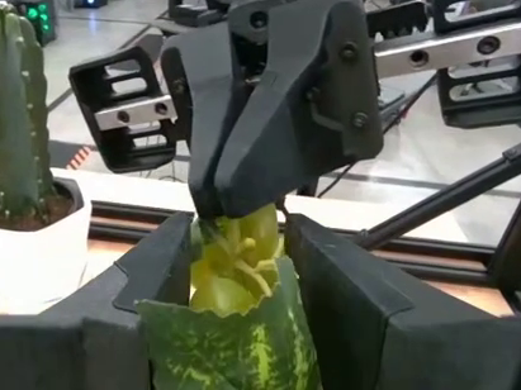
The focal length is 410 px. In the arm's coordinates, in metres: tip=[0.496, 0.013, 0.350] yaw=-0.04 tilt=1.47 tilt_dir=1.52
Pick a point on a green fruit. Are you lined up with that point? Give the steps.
Green fruit: at (221, 296)
Where the gripper would land if lowered vertically: (238, 237)
Offset right in the picture ≈ -0.004 m
Offset up in the picture ≈ -0.013 m
Picture right, in the arm's axes = (cos(yaw), sin(yaw)) = (cos(-0.04), sin(-0.04)) = (0.999, -0.040)
Picture up, in the arm's axes = (-sin(yaw), cos(yaw)) = (0.040, 0.999)
Move = offset right · picture right + offset up · picture up = -0.004 · (0.999, -0.040) + (-0.013) · (0.040, 0.999) = (-0.005, -0.013) m
Goal = tip + move = (0.496, 0.013) + (-0.005, -0.013) = (0.491, 0.000) m
Length of the move = √((-0.005)² + (-0.013)²) = 0.014 m
Lined up (within 0.02 m)? 0.014 < 0.02, so yes
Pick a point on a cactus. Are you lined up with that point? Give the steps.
Cactus: at (8, 75)
Where the gripper would land if lowered vertically: (238, 237)
Offset right in the picture ≈ -0.181 m
Offset up in the picture ≈ 0.271 m
Picture right, in the arm's axes = (cos(yaw), sin(yaw)) = (cos(-0.04), sin(-0.04)) = (0.999, -0.040)
Picture up, in the arm's axes = (-sin(yaw), cos(yaw)) = (0.040, 0.999)
Move = offset right · picture right + offset up · picture up = -0.181 · (0.999, -0.040) + 0.271 · (0.040, 0.999) = (-0.170, 0.278) m
Goal = tip + move = (0.496, 0.013) + (-0.170, 0.278) = (0.326, 0.291) m
Length of the move = √((-0.170)² + 0.278²) = 0.326 m
Lined up (within 0.02 m)? 0.326 ≥ 0.02, so no
